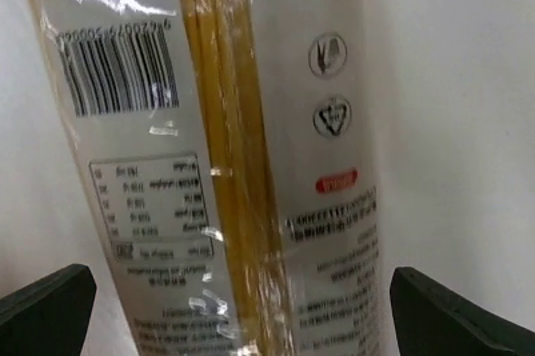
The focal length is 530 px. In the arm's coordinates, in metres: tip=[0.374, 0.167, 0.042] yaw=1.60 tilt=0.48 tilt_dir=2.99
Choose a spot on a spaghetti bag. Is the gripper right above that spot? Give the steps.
Spaghetti bag: pixel (199, 20)
Going straight down, the gripper lands at: (239, 278)
Error right in the image ≈ -0.008 m
Error up in the image ≈ 0.070 m
Image right, in the arm's axes = (cos(yaw), sin(yaw)) = (cos(1.60), sin(1.60)) = (-0.029, 1.000)
Image up, in the arm's axes = (-sin(yaw), cos(yaw)) = (-1.000, -0.029)
Move = error right * image right + error up * image up = -0.008 * (-0.029, 1.000) + 0.070 * (-1.000, -0.029) = (-0.070, -0.010) m
Target = tip + move = (0.374, 0.167) + (-0.070, -0.010) = (0.304, 0.157) m
Length of the move = sqrt((-0.070)^2 + (-0.010)^2) = 0.071 m
Lined up (within 0.02 m)? 0.071 >= 0.02, so no
